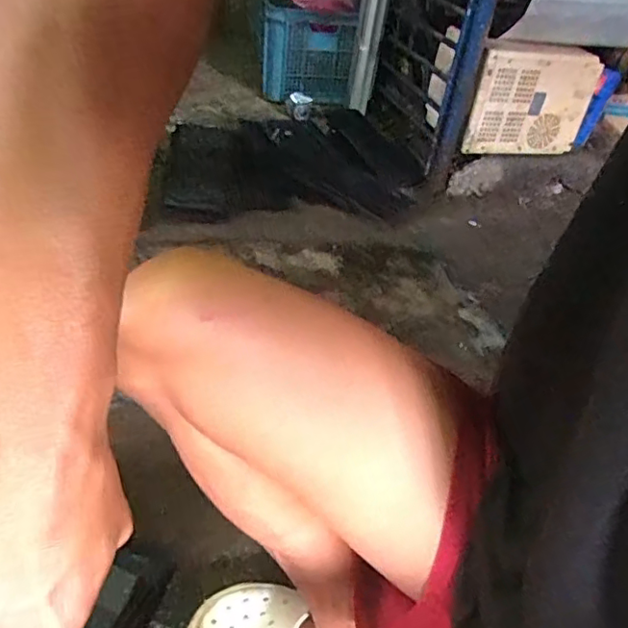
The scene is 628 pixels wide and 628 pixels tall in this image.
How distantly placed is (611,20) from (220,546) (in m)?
1.46

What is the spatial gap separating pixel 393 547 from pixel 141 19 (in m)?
0.38

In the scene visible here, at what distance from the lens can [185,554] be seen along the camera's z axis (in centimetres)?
71.6

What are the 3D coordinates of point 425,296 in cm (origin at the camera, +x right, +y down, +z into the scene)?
(23.8, -3.7, 119.7)

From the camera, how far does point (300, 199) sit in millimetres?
1467

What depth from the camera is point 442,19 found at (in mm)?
1478

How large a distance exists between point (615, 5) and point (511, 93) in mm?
296

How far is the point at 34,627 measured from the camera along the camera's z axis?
0.23 m

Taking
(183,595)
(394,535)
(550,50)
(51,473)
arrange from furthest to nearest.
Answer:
(550,50)
(183,595)
(394,535)
(51,473)

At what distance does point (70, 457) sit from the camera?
226 mm

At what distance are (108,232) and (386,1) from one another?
69.14 inches

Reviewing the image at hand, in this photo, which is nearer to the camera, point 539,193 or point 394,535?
point 394,535

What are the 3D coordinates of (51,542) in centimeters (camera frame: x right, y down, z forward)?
(-10.1, 8.8, 22.6)

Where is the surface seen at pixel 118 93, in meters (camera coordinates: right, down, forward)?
(-0.069, -0.078, 0.201)

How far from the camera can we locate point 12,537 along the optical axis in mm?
219

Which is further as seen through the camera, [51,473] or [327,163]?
[327,163]

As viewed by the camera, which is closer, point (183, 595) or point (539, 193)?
point (183, 595)

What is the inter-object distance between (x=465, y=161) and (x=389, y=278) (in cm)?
49.5

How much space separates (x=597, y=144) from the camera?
1.62 metres

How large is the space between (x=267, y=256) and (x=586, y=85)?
962mm

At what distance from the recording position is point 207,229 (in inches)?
50.50

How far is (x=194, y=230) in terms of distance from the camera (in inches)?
50.57

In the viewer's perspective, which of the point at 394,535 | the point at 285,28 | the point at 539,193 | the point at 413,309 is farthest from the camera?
the point at 285,28
